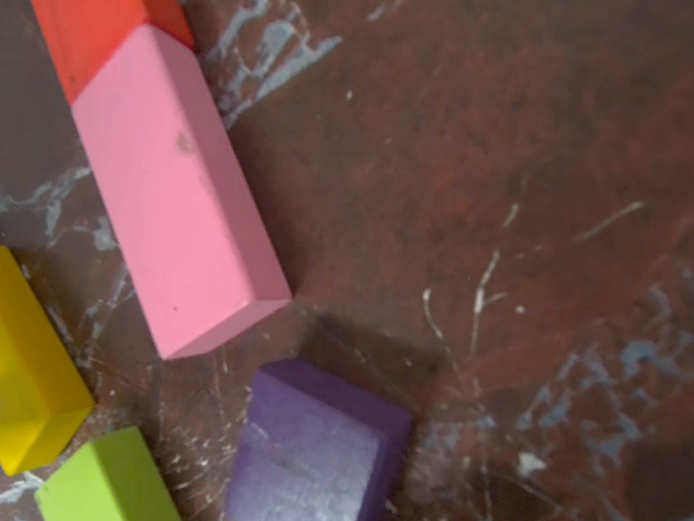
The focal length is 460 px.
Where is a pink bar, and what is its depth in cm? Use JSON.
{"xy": [180, 204], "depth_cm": 9.3}
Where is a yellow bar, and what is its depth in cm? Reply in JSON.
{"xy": [31, 399], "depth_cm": 12.1}
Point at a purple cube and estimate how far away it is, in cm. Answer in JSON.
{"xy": [316, 464], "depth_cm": 8.3}
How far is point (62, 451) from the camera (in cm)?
13.9
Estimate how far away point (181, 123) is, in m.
0.092
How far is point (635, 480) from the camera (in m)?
0.075
